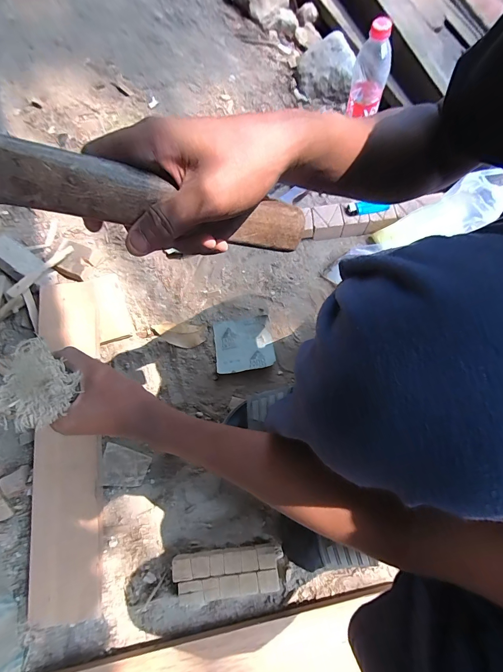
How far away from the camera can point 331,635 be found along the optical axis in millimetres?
423

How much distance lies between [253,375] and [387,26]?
604mm

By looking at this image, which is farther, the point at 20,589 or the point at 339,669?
the point at 20,589

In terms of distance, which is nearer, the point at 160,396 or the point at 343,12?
the point at 160,396

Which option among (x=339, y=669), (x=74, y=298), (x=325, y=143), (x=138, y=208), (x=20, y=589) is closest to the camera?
(x=138, y=208)

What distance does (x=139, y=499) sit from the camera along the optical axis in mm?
528

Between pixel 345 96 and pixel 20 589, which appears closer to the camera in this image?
pixel 20 589

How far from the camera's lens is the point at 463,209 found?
593 millimetres

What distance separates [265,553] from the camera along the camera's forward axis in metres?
0.472

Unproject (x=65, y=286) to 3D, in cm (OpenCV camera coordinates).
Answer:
(-36.8, -8.9, 64.1)

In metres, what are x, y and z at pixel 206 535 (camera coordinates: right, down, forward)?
(-0.079, 0.348, 0.512)

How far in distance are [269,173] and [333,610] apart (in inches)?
22.52

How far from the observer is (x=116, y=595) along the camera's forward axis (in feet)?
1.543

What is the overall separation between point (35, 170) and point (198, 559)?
527mm

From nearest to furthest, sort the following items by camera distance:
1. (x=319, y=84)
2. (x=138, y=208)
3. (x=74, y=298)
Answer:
(x=138, y=208), (x=74, y=298), (x=319, y=84)

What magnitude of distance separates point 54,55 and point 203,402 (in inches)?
40.97

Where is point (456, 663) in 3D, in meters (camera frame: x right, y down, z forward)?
(0.128, 0.206, 0.178)

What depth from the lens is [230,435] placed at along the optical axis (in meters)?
0.282

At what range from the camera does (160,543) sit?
0.495 metres

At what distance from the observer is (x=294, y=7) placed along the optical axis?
0.955 m

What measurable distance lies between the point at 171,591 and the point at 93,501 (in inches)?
7.69

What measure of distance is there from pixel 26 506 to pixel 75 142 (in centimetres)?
82.0

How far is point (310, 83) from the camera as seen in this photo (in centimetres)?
85.3
